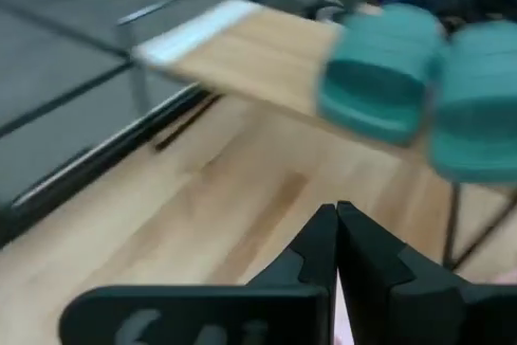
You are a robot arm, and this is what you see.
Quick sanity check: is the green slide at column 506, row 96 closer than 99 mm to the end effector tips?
No.
